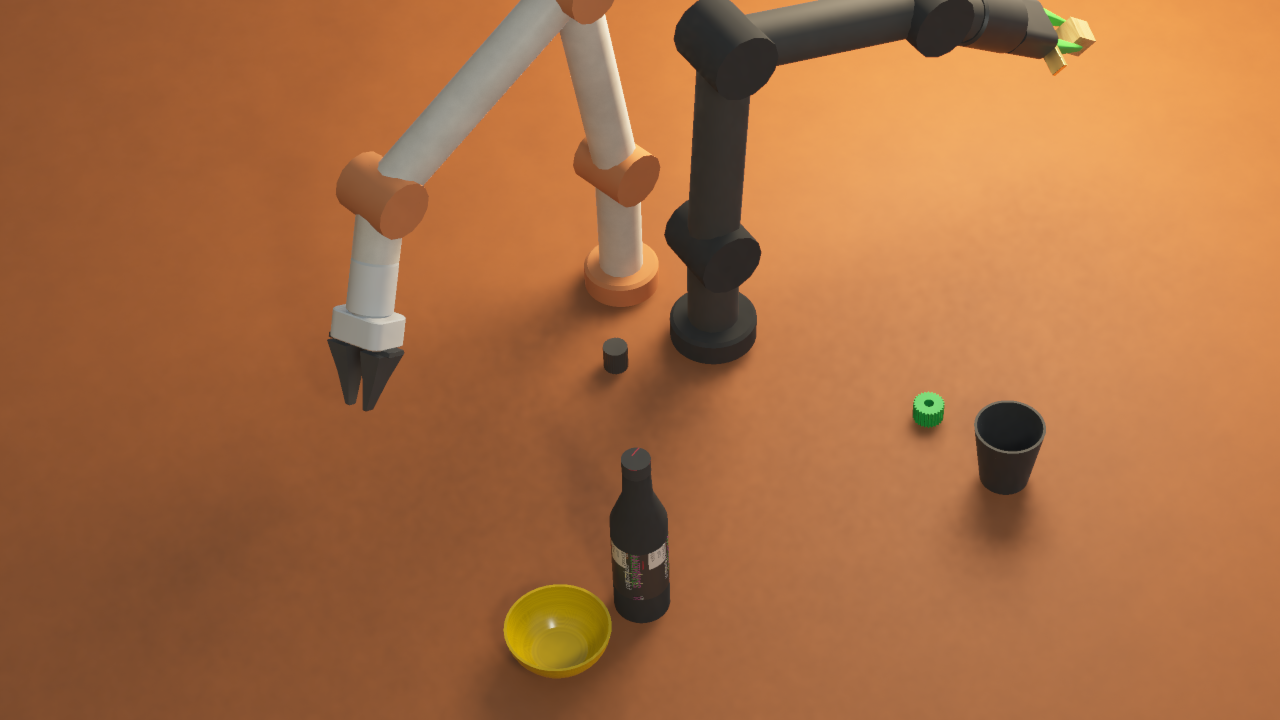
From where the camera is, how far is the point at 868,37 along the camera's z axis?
258.4 centimetres

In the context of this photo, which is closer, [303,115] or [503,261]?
[503,261]

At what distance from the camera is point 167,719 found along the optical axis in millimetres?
2480

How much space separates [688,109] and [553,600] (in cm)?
82.8

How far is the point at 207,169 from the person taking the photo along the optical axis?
305.8 centimetres

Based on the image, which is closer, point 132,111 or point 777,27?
point 777,27

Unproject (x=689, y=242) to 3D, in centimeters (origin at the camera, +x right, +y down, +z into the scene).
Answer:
(5.5, -13.2, 269.7)

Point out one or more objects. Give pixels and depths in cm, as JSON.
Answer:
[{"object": "bowl", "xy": [557, 630], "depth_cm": 253.8}, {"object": "cube", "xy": [1076, 34], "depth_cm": 281.4}]

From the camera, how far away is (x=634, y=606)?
2.527m

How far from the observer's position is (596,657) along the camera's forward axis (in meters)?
2.468

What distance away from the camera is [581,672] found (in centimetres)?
248.2

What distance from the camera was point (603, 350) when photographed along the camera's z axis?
2780mm

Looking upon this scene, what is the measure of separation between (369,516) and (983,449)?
677 mm

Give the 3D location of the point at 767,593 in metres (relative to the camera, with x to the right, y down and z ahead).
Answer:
(0.136, 0.249, 2.570)

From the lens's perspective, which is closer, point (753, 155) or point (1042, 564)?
point (1042, 564)

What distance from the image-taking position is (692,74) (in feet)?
10.365

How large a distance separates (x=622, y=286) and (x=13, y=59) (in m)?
0.953

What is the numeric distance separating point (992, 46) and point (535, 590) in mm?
801
